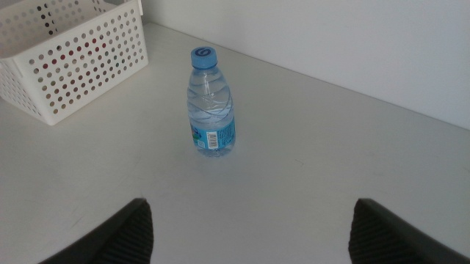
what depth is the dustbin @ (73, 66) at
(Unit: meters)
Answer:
The depth is 0.55 meters.
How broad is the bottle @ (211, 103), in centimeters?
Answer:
The bottle @ (211, 103): about 6 centimeters.
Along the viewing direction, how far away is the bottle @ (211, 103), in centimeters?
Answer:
Somewhere near 43 centimeters.
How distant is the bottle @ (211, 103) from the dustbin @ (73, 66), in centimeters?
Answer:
That's roughly 27 centimeters.
